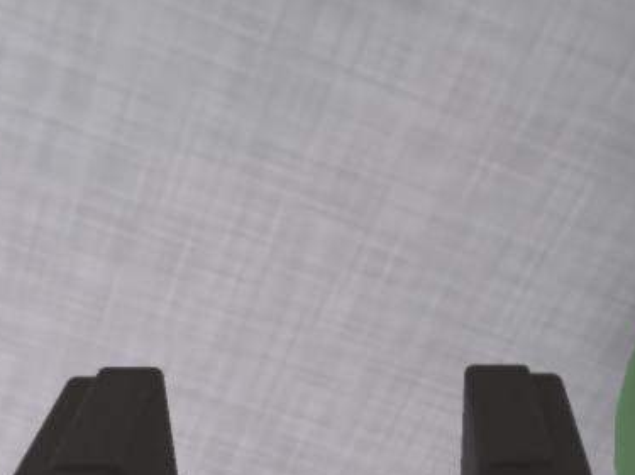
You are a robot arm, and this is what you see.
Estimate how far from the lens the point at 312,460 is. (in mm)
231 millimetres

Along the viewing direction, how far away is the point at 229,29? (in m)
0.181 metres

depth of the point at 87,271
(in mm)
209 millimetres

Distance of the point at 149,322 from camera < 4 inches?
No

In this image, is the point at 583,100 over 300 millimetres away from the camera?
No

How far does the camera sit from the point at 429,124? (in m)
0.187 metres

